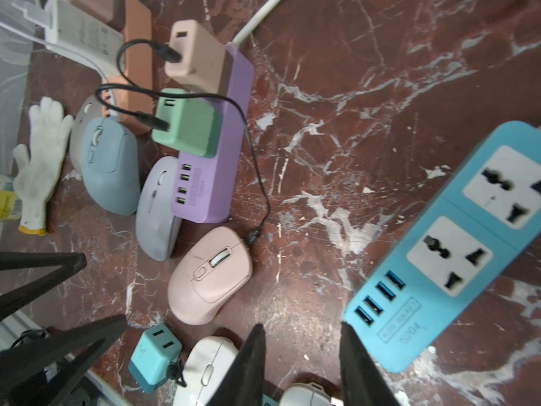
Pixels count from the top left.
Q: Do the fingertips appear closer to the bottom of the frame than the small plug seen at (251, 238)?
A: yes
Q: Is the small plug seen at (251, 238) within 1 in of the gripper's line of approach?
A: no
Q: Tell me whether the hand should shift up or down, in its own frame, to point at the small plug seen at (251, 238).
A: down
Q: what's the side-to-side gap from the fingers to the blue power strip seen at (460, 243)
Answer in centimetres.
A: 9.6 cm to the right
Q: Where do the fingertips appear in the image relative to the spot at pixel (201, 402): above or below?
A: above
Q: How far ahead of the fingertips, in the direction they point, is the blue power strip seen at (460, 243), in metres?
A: 0.053 m
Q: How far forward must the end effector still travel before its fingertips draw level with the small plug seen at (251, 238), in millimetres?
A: 124 mm
